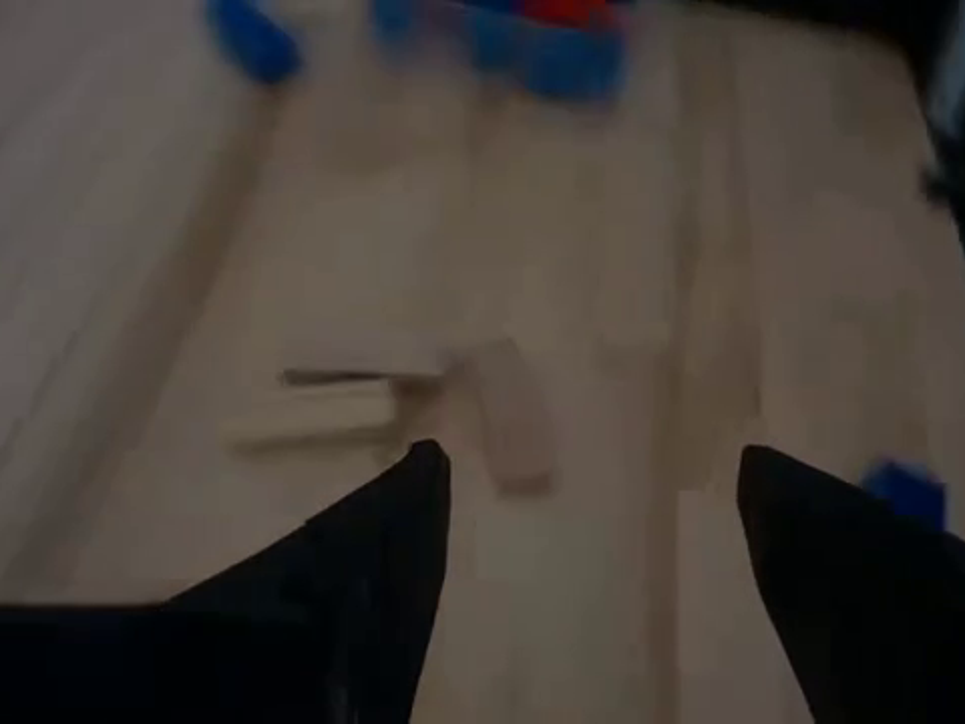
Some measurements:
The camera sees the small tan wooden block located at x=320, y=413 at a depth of 0.30 m.
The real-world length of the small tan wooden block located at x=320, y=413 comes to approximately 0.08 m.
